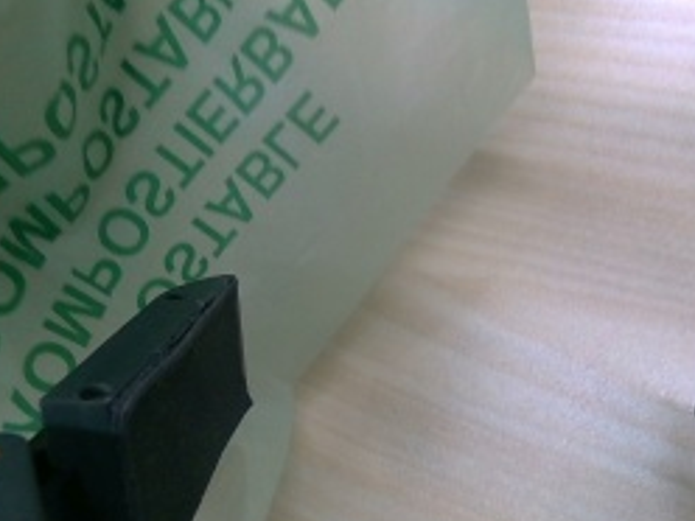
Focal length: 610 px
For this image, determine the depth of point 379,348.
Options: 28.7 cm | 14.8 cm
14.8 cm
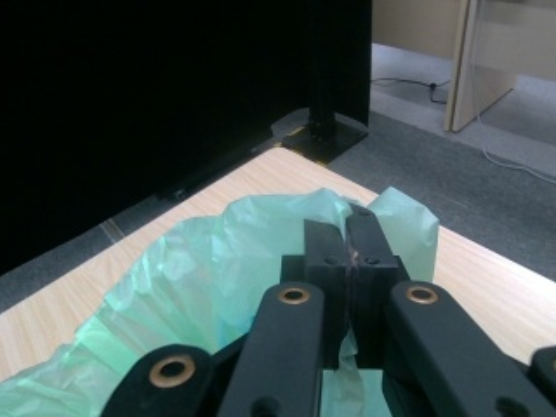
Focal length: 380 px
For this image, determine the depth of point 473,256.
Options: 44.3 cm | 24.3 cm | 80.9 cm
44.3 cm
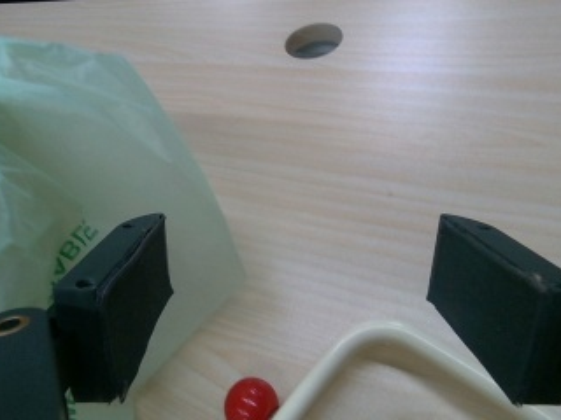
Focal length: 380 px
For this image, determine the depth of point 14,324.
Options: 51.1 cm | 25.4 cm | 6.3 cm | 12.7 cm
6.3 cm
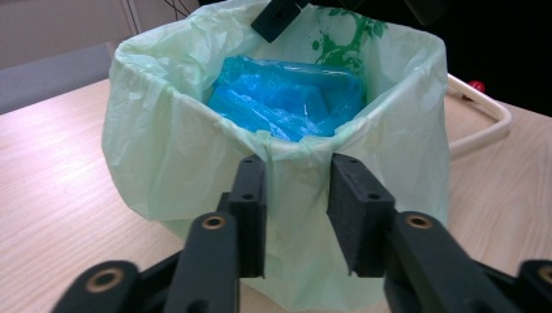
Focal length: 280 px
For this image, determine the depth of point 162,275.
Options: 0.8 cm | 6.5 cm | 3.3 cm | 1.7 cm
6.5 cm
